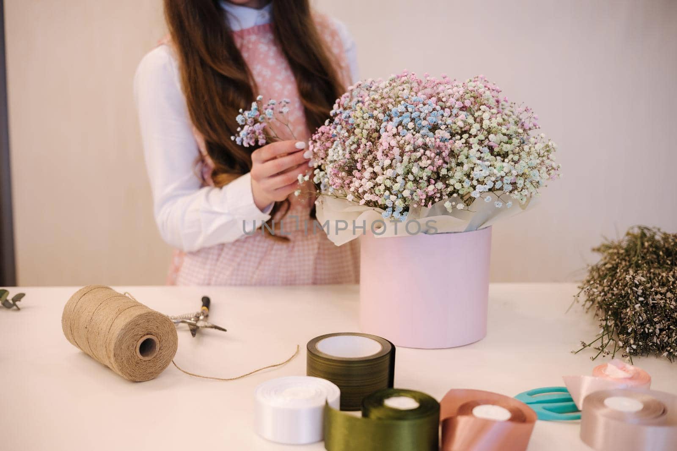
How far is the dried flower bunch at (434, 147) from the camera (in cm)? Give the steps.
Opposite edges: (313, 182), (554, 145)
True span across the view ~ 37.3 cm
Span in pixels = sqrt((554 - 313)**2 + (182 - 145)**2) = 244 px
Focal length ~ 580 px
Distance = focal length * true span / span in pixels = 580 * 37.3 / 244 = 88.7 cm
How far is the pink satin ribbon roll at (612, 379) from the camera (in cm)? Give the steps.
Opposite edges: (569, 394), (644, 371)
True span across the view ~ 10.5 cm
Span in pixels = sqrt((644 - 569)**2 + (394 - 371)**2) = 78 px
Distance = focal length * true span / span in pixels = 580 * 10.5 / 78 = 78.1 cm
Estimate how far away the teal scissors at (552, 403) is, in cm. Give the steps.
Opposite edges: (515, 398), (572, 398)
True span across the view ~ 7.8 cm
Span in pixels = 572 - 515 = 57 px
Distance = focal length * true span / span in pixels = 580 * 7.8 / 57 = 79.4 cm
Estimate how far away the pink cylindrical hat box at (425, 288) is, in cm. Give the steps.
Opposite edges: (359, 288), (489, 288)
True span across the view ~ 21.7 cm
Span in pixels = 489 - 359 = 130 px
Distance = focal length * true span / span in pixels = 580 * 21.7 / 130 = 96.8 cm
